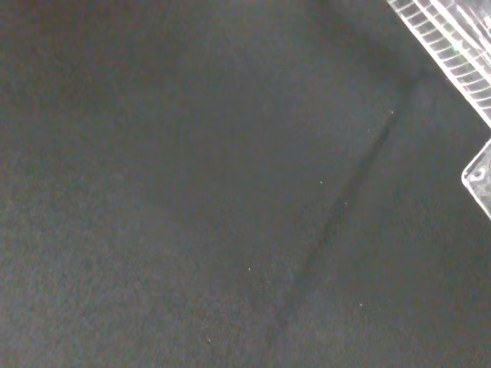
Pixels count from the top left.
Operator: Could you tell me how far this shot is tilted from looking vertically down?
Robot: 12 degrees
